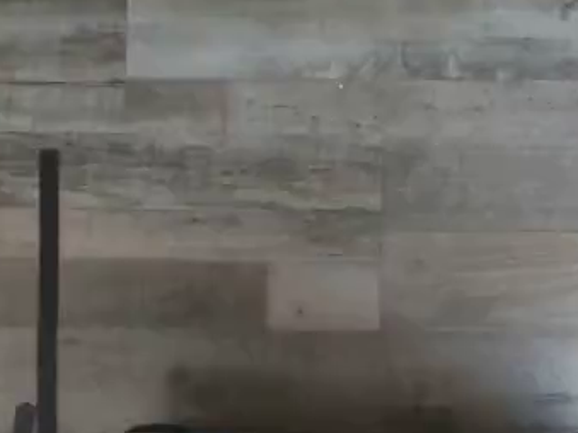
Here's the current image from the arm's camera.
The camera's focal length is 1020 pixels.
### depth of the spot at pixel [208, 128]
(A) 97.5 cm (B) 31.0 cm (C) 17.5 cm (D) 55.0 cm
A

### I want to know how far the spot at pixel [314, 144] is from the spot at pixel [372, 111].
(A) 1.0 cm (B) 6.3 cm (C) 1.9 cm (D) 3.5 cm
B

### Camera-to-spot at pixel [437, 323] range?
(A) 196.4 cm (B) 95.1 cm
B

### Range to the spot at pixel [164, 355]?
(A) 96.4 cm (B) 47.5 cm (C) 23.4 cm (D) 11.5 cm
A

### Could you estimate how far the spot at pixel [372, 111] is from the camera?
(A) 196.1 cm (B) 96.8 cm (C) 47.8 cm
B

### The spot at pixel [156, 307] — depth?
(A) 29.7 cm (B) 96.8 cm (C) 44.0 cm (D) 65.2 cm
B

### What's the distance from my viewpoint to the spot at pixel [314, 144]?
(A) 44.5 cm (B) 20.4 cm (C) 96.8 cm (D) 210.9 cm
C

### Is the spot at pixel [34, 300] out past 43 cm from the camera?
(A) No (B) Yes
B

